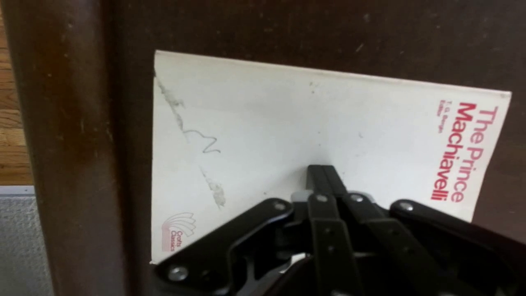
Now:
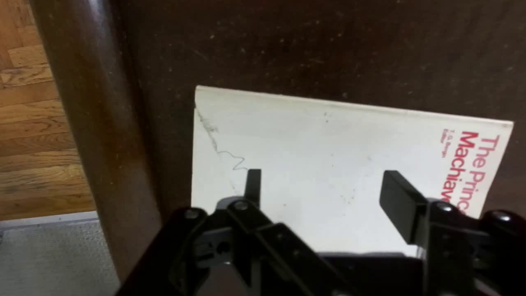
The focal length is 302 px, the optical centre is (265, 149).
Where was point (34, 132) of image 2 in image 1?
out of view
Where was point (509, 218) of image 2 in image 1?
on the gripper
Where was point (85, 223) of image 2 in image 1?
[5, 198]
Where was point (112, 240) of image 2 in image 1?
[38, 161]
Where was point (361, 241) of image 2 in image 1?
hidden
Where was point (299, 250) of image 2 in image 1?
on the gripper
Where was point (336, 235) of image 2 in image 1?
hidden
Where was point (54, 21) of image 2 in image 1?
out of view
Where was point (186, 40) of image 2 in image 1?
out of view
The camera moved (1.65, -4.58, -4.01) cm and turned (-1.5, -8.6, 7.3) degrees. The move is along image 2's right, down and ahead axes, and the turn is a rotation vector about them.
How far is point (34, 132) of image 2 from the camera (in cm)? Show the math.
Match in image 1: out of view, so can't triangulate
Depth by eye ≈ 96.3 cm
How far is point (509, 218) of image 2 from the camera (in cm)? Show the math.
Match in image 1: it moves with the camera, so can't triangulate
Depth by eye ≈ 11.2 cm
